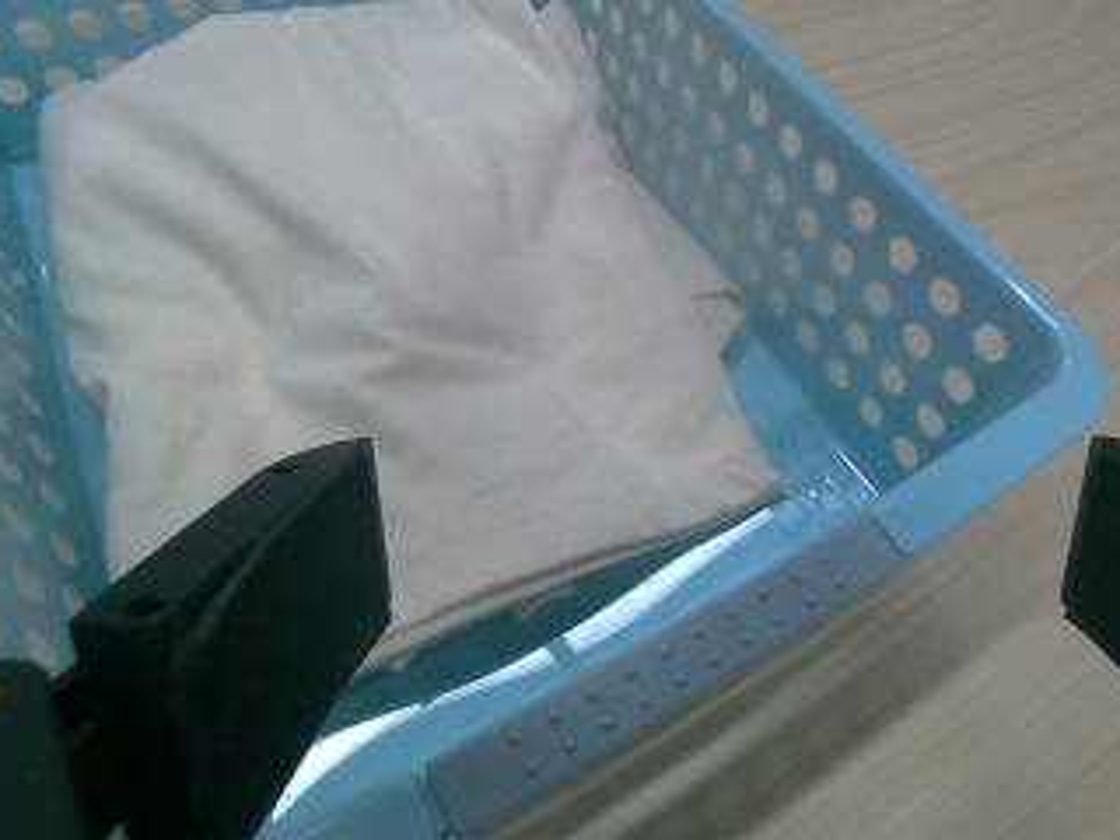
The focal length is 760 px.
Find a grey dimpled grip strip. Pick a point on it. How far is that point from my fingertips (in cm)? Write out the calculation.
Where the fingertips would meet: at (712, 470), depth: about 11.4 cm
Grey dimpled grip strip: at (526, 754), depth: about 10.3 cm
Forward = object depth - fingertip depth = 10.3 - 11.4 = -1.1 cm
Right of the fingertips: about -2.6 cm
Down from the fingertips: about 3.8 cm
Distance = sqrt(forward^2 + right^2 + down^2) = sqrt((-1.1)^2 + (-2.6)^2 + 3.8^2) = 4.7 cm
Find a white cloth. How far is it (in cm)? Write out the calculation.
Pixel: (372, 253)
Edge pixels: (86, 387), (692, 245)
Apparent size = sqrt((692 - 86)^2 + (387 - 245)^2) = 622 px
Actual size: about 17.7 cm
Depth = focal length * actual size / apparent size = 760 * 17.7 / 622 = 21.6 cm
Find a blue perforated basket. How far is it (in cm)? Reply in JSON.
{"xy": [918, 376], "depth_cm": 19.2}
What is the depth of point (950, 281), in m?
0.172
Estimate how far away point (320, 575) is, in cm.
7.8
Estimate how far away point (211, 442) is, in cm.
19.2
